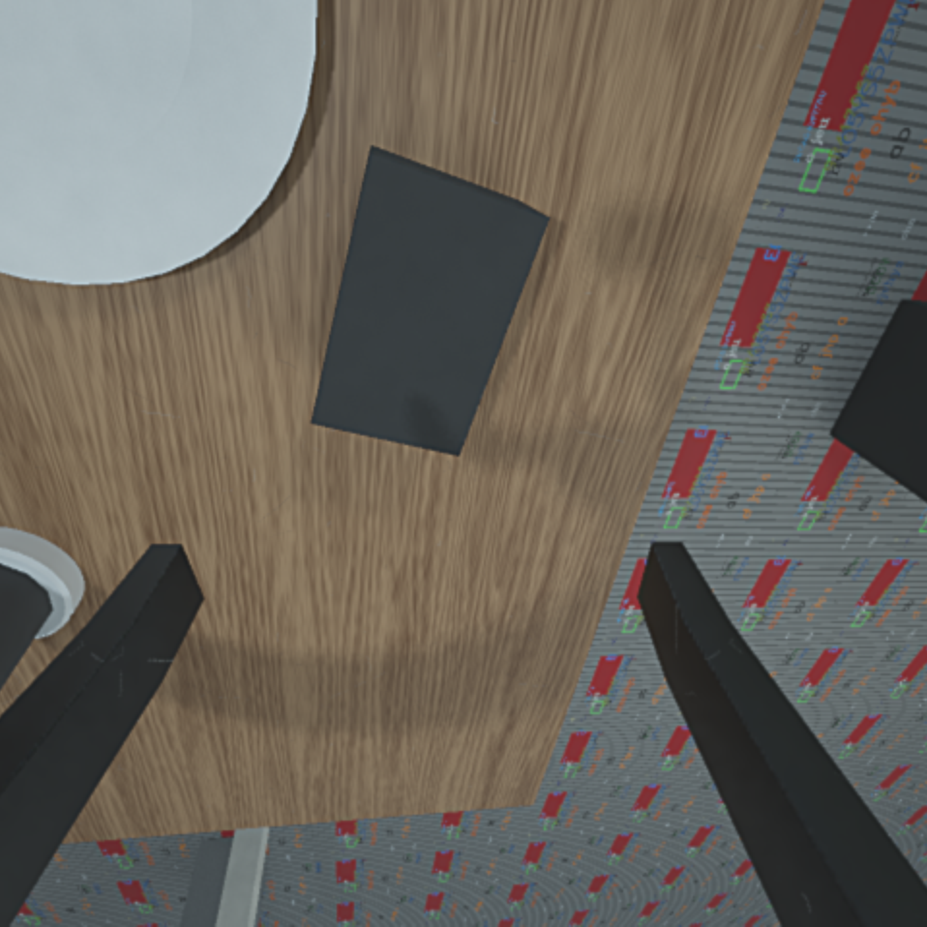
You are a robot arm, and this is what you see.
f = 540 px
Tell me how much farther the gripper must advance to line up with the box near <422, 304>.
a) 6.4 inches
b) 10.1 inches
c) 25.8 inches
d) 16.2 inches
a)
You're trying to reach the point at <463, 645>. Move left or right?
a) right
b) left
a)
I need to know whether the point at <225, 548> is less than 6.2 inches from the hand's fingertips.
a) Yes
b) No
b)
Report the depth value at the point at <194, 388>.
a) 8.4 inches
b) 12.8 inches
b)
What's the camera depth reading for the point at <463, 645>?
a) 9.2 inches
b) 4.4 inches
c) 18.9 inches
c)
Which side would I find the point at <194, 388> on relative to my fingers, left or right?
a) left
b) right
a)
